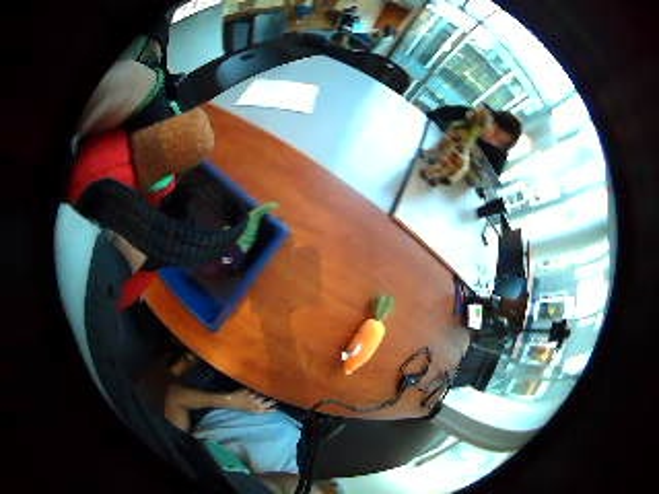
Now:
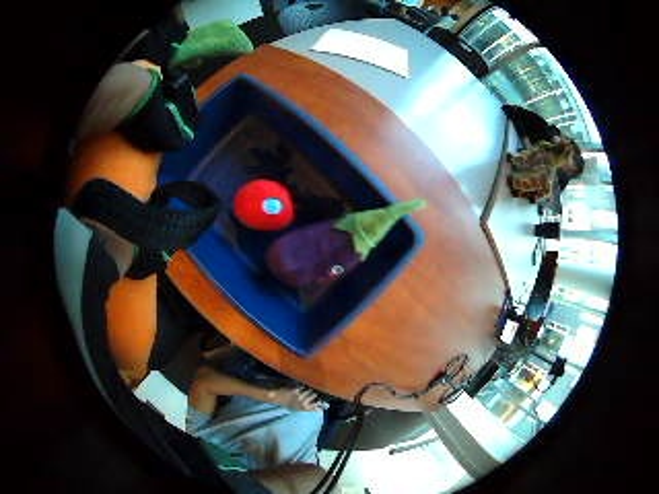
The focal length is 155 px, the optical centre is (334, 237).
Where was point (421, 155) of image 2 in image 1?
[313, 174]
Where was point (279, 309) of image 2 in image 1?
[203, 301]
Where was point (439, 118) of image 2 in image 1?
[336, 140]
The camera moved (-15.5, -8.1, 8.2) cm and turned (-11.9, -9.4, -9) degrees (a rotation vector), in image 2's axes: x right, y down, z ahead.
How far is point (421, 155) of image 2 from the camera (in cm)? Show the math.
In image 1: (313, 174)
Lens distortion: too large to triangulate
Depth ≈ 30.0 cm
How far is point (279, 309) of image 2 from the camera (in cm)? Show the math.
In image 1: (203, 301)
Lens distortion: too large to triangulate
Depth ≈ 22.8 cm
